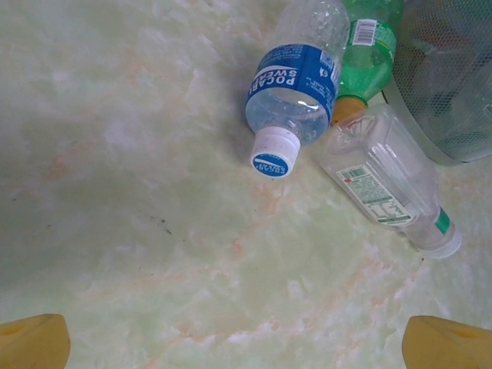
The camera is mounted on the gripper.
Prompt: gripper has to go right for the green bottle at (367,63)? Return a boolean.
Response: True

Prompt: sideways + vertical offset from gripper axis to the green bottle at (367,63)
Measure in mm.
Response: Right by 116 millimetres, then up by 37 millimetres

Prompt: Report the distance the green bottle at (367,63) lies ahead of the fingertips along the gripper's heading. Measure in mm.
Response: About 257 millimetres

